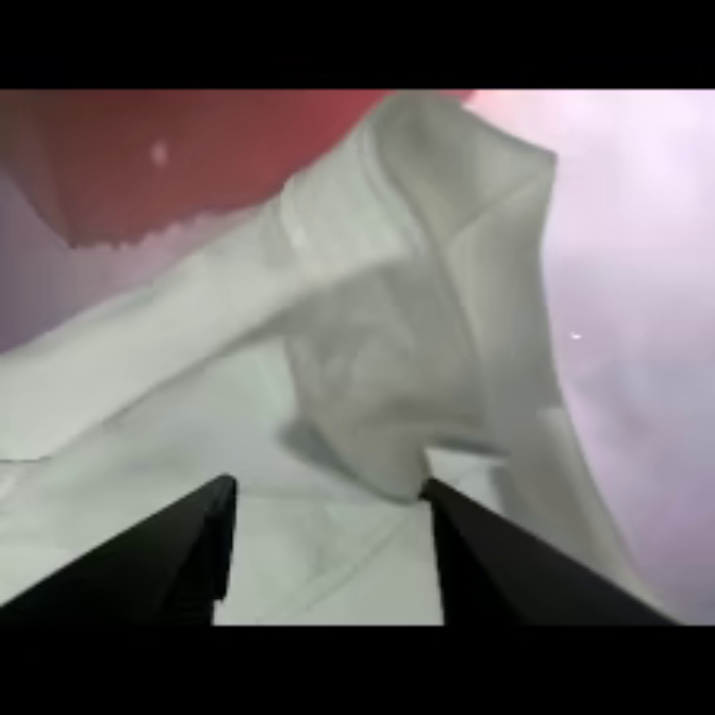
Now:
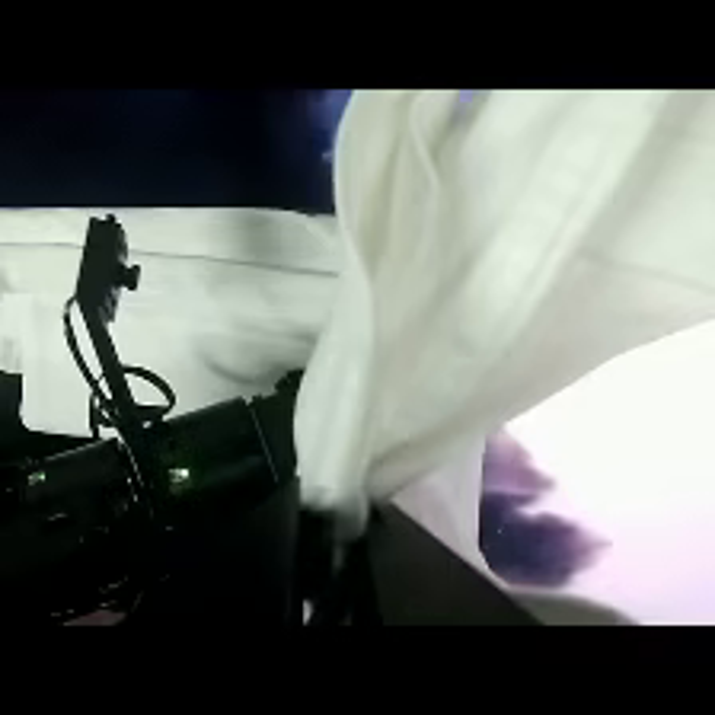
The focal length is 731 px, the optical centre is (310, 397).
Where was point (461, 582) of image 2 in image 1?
on the gripper
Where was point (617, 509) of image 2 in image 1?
out of view
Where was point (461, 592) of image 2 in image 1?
on the gripper
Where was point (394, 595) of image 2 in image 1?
on the gripper
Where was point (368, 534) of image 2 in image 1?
on the gripper
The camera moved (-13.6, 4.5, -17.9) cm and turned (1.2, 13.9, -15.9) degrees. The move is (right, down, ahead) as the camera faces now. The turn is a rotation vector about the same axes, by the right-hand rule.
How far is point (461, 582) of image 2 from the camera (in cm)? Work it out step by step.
Match in image 1: it moves with the camera, so can't triangulate
Depth ≈ 11.2 cm
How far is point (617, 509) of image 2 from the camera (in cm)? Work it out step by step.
Match in image 1: out of view, so can't triangulate
Depth ≈ 39.5 cm
